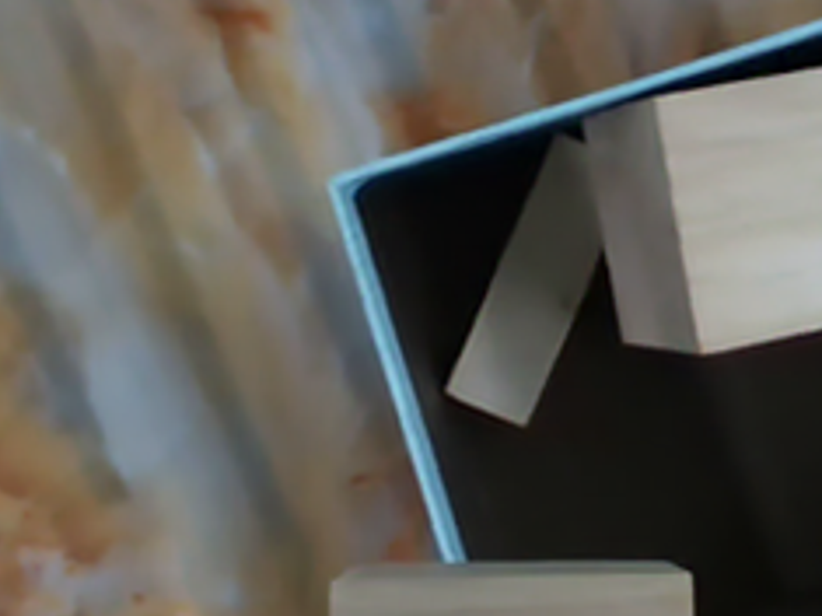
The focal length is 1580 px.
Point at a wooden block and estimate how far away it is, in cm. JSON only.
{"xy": [746, 173], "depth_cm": 35.6}
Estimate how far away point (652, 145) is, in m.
0.359
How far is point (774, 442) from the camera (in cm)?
42.5
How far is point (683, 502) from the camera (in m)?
0.427
